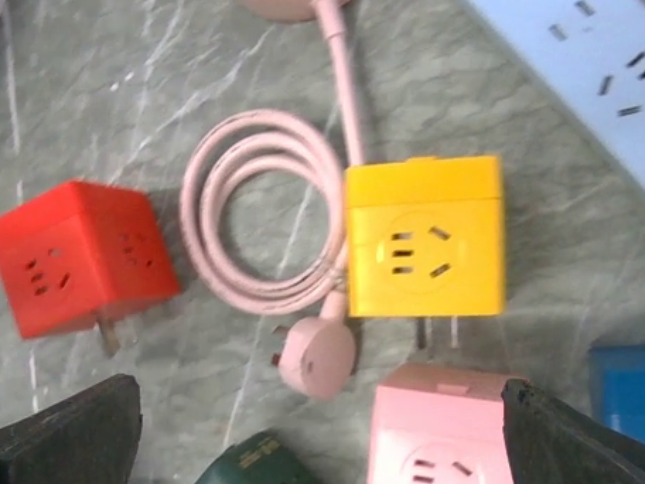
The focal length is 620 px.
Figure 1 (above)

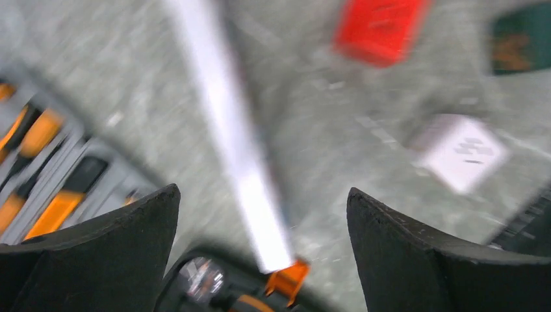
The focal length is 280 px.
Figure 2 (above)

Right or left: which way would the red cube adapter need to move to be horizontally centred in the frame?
left
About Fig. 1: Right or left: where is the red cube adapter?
left
